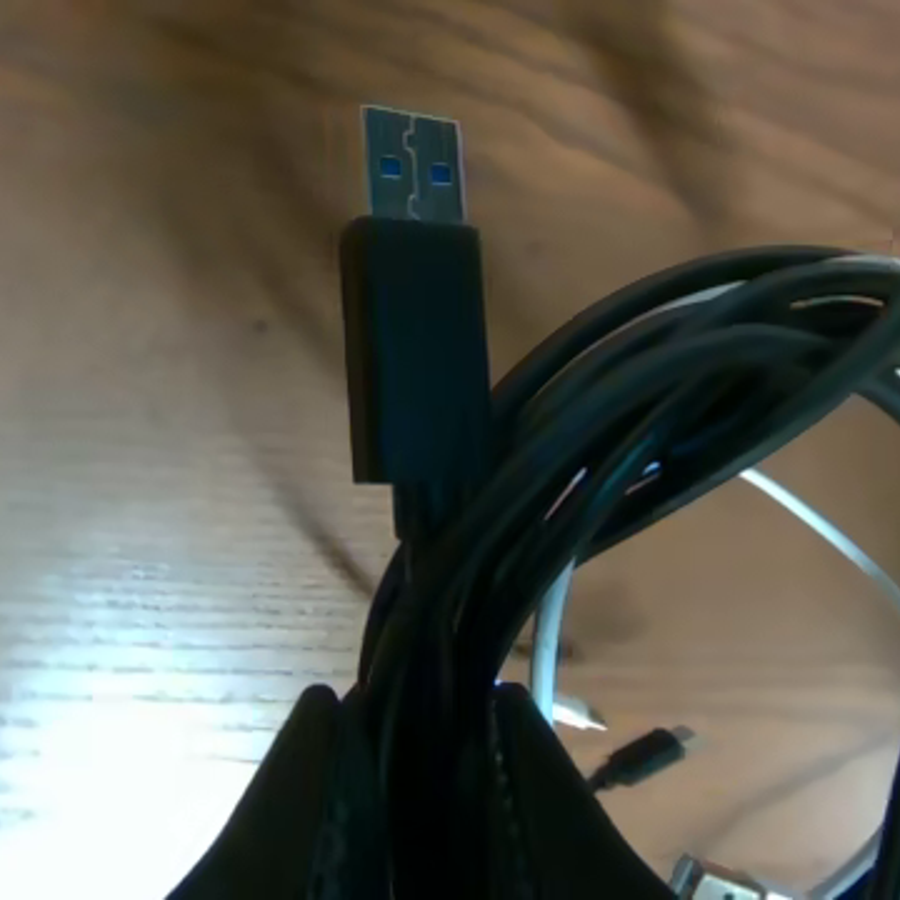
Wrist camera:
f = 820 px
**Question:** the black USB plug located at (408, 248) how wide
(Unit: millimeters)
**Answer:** 17 mm

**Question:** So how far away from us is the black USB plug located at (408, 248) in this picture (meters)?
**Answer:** 0.095 m

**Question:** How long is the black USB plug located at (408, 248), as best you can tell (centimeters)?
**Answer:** 5.2 cm

